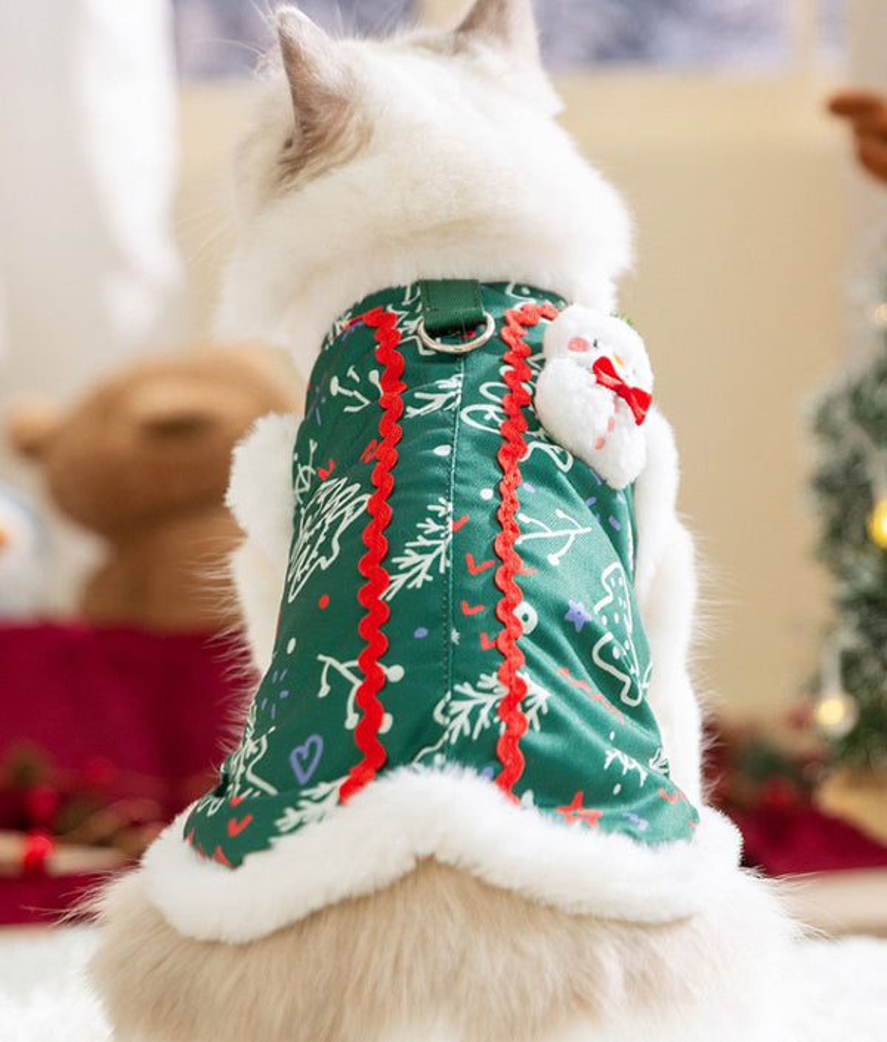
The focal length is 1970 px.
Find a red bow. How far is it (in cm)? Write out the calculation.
Position in the image: (623, 389)
Edge pixels: (595, 362), (646, 413)
Size in pixels = sqrt((646 - 595)^2 + (413 - 362)^2) = 72 px
Actual size ≈ 2.3 cm
Distance from the camera = focal length * actual size / size in pixels = 1970 * 2.3 / 72 = 62.9 cm
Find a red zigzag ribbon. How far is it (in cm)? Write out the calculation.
Position in the image: (510, 534)
Edge pixels: (510, 795), (519, 308)
Size in pixels = sqrt((519 - 510)^2 + (795 - 308)^2) = 487 px
Actual size ≈ 14.4 cm
Distance from the camera = focal length * actual size / size in pixels = 1970 * 14.4 / 487 = 58.3 cm
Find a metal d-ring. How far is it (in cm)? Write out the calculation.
Position in the image: (457, 348)
Edge pixels: (423, 343), (494, 331)
Size in pixels = sqrt((494 - 423)^2 + (343 - 331)^2) = 72 px
Actual size ≈ 2.3 cm
Distance from the camera = focal length * actual size / size in pixels = 1970 * 2.3 / 72 = 62.9 cm
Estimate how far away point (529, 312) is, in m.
0.661
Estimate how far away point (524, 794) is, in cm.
54.9
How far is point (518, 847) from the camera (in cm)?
53.5
